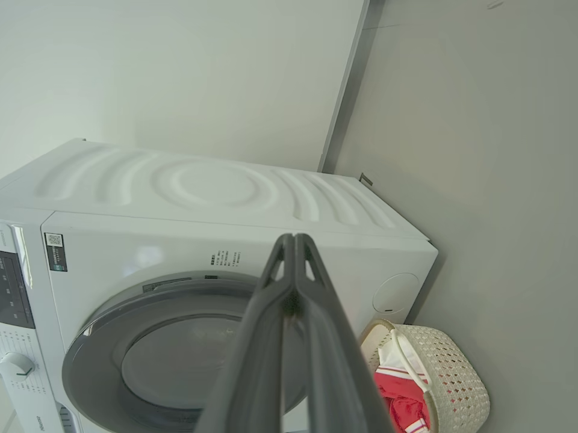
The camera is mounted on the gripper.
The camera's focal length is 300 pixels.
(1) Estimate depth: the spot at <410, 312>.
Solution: From the lens, the spot at <410, 312> is about 65.8 cm away.
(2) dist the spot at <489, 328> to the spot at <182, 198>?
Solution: The distance separating the spot at <489, 328> and the spot at <182, 198> is roughly 58.3 cm.
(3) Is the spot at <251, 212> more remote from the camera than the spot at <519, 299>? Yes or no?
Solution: Yes.
